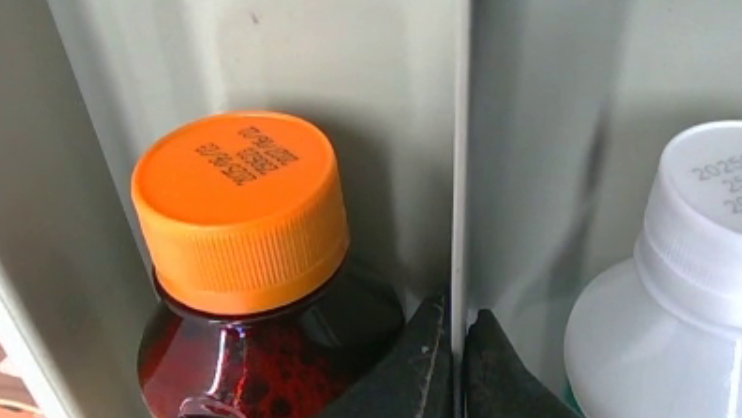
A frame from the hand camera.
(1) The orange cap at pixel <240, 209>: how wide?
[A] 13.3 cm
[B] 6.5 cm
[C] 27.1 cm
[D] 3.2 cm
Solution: D
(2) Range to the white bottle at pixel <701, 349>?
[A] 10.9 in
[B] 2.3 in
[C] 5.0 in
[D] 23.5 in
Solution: C
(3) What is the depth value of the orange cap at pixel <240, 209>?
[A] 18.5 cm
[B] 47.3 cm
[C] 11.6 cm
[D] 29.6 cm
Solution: C
